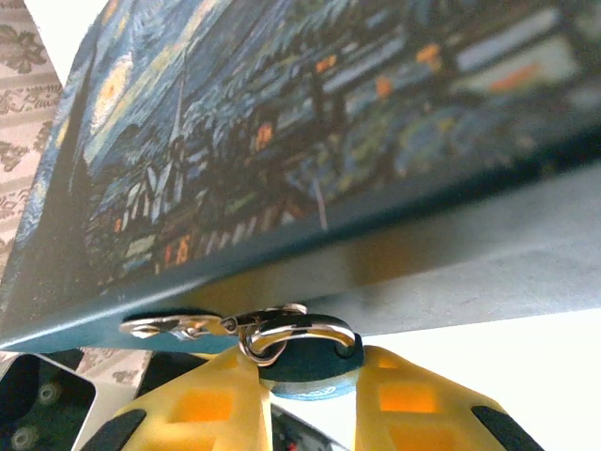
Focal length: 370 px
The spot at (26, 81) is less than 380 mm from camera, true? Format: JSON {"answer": false}
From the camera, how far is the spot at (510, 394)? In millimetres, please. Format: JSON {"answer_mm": 231}
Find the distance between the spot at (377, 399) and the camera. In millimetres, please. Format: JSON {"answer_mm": 68}
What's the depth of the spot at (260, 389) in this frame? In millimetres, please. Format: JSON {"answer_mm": 69}
